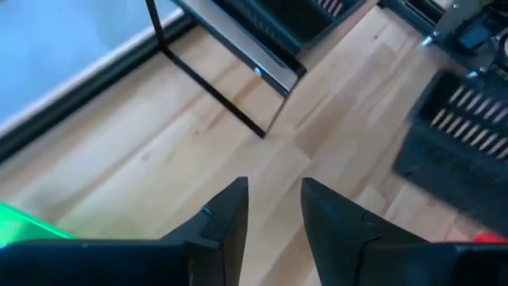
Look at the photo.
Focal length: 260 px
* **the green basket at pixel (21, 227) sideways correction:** Left 265 mm
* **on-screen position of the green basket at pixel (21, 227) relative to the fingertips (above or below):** Below
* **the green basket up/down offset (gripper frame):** Down 123 mm
